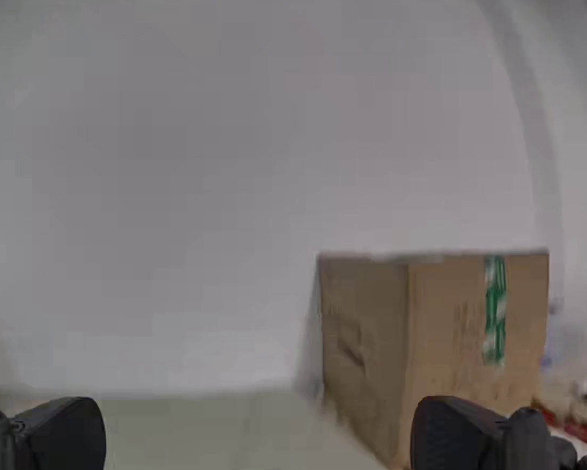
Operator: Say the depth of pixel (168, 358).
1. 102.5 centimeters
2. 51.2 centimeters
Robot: 1. 102.5 centimeters
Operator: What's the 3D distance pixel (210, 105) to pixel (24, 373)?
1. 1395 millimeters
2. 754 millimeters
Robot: 1. 1395 millimeters
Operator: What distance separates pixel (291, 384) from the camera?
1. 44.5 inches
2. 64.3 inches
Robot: 1. 44.5 inches
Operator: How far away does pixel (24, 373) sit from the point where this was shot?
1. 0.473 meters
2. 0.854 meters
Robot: 2. 0.854 meters
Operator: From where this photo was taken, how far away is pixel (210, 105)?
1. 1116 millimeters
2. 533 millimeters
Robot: 1. 1116 millimeters
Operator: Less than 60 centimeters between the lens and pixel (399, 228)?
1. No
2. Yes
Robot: 1. No
